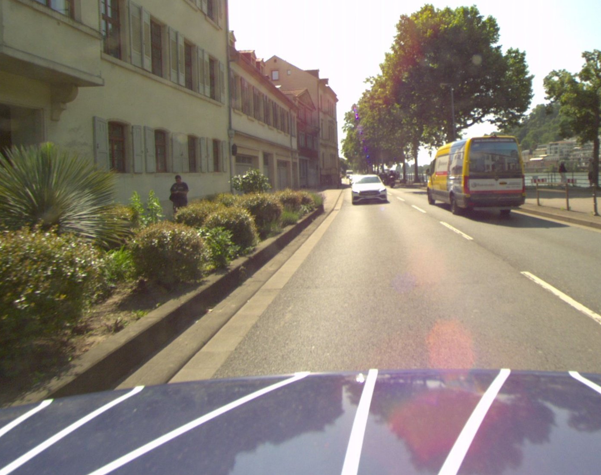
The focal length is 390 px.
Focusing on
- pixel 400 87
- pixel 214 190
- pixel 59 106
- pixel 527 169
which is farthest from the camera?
pixel 400 87

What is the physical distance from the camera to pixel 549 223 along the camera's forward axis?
1057 centimetres

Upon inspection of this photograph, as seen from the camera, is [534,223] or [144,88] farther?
[144,88]

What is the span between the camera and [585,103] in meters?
16.9

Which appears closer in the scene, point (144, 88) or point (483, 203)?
point (483, 203)

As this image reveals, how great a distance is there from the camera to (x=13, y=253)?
362cm

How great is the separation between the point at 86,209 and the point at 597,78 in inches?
905

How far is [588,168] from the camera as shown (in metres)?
20.1

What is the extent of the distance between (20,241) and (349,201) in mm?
19384

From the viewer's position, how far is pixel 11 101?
8871mm

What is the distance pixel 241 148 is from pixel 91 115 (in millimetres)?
10337

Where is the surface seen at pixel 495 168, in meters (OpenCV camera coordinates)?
(5.78, -1.98, 10.55)

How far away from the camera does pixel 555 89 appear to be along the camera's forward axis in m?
18.4

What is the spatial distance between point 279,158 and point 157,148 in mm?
16022

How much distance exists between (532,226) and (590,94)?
14.5m

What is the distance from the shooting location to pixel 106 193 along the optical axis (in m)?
4.71

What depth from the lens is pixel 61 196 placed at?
4523 millimetres

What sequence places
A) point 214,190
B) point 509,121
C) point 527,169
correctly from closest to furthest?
point 527,169 → point 214,190 → point 509,121

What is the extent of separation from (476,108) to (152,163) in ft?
71.5

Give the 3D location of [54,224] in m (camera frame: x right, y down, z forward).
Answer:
(-2.40, -0.17, 4.51)

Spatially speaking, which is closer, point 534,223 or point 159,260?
point 159,260

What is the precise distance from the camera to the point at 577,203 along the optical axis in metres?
13.7

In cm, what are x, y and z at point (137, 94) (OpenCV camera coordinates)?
(-490, -446, 1269)
